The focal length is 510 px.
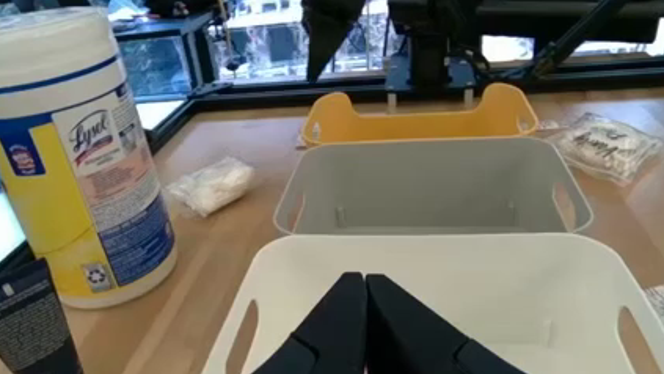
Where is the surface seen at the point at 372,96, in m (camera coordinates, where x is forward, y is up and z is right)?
(0.764, 0.133, 0.059)

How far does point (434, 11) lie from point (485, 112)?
0.686ft

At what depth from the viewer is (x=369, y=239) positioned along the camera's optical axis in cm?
29.0

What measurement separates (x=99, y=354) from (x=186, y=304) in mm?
71

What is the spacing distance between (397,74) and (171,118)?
13.50 inches

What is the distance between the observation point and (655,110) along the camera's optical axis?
2.070 ft

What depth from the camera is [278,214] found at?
33.7 cm

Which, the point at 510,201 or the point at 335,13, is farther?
the point at 335,13

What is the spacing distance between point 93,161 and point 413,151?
238 mm

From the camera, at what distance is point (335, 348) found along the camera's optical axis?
7.0 cm

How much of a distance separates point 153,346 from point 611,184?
1.402ft

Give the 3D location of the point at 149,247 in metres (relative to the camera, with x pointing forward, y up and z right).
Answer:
(0.398, -0.048, -0.145)

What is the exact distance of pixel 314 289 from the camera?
0.306m

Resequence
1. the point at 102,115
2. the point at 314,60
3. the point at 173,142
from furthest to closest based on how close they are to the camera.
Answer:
1. the point at 173,142
2. the point at 314,60
3. the point at 102,115

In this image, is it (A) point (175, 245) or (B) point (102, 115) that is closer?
(B) point (102, 115)

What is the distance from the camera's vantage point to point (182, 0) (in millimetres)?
2286

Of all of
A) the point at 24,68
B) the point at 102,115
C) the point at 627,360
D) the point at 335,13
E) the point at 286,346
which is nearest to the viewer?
the point at 286,346

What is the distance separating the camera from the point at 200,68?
2367 millimetres

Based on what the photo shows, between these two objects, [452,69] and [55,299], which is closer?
[55,299]

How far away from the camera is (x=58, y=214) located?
0.349 metres

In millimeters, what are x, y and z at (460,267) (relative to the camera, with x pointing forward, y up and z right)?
(289, -46, 73)

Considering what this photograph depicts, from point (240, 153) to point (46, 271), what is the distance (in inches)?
14.94

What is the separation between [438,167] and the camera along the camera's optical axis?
411 millimetres
